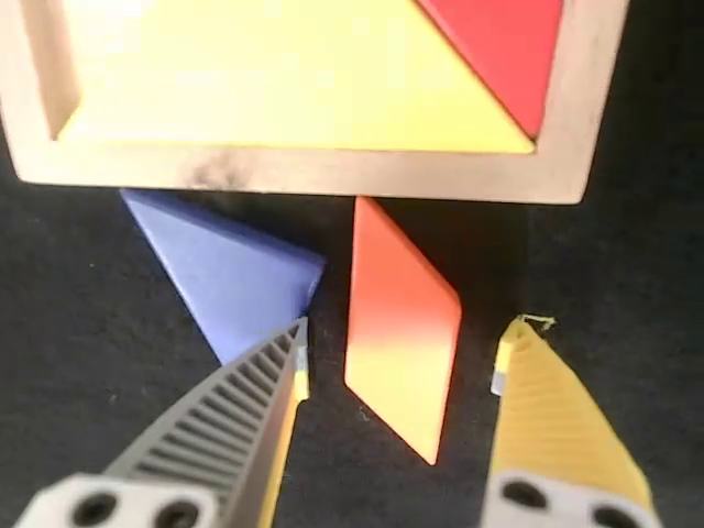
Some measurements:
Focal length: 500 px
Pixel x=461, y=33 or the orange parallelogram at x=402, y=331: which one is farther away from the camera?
The orange parallelogram at x=402, y=331.
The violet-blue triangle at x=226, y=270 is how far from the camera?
~12 centimetres.
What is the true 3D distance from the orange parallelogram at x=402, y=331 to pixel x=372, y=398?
~2 centimetres.
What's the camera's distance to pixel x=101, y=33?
~11 centimetres.
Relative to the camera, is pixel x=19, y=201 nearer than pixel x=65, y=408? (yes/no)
Yes.
